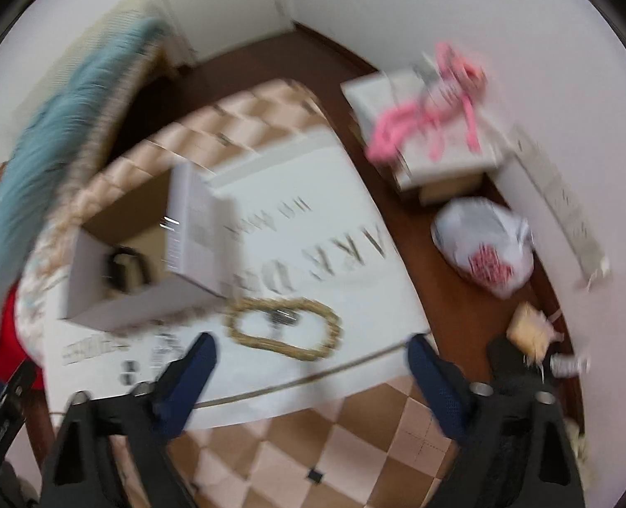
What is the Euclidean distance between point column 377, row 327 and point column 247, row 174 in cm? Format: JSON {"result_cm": 21}
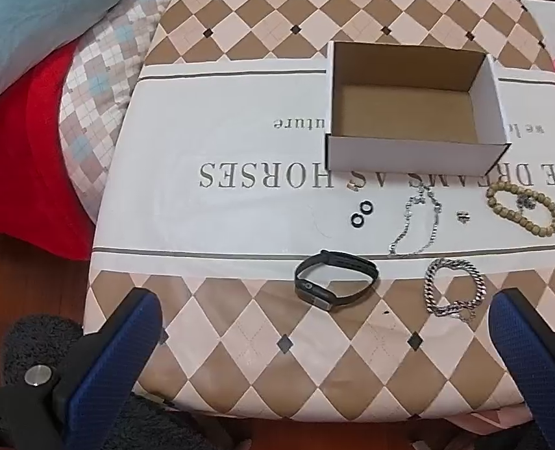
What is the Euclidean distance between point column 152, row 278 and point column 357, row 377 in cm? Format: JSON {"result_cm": 22}
